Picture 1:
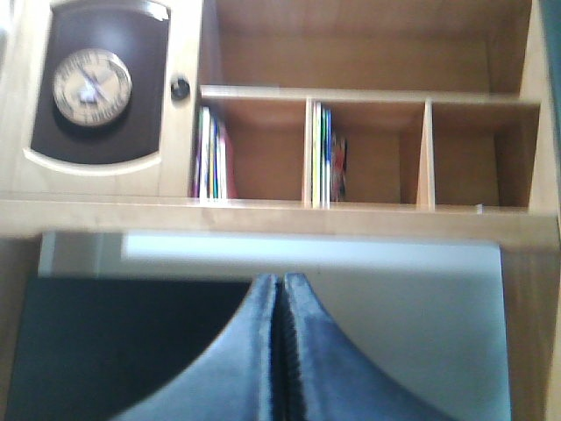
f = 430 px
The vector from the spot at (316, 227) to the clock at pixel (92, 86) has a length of 463 millimetres.
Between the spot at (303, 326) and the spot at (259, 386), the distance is 23 millimetres.
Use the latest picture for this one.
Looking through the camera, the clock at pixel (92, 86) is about 751 millimetres away.
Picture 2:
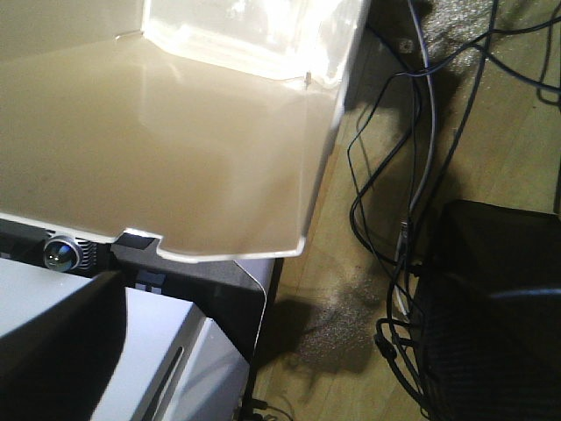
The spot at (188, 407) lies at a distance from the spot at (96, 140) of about 427 millimetres.
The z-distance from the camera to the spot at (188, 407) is 584 millimetres.
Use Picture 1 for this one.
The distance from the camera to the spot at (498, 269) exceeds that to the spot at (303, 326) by 853 millimetres.
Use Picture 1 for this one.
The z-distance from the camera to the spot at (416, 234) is 611 millimetres.
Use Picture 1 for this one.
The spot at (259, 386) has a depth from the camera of 68 millimetres.
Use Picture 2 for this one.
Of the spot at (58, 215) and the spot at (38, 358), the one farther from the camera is the spot at (58, 215).
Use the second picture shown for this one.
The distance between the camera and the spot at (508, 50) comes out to 595 millimetres.
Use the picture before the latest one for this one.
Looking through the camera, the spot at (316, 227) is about 609 millimetres away.
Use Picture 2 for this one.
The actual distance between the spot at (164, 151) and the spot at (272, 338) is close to 649 millimetres.
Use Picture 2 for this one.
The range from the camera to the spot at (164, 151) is 315 millimetres.
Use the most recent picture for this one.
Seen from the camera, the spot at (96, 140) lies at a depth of 305 millimetres.
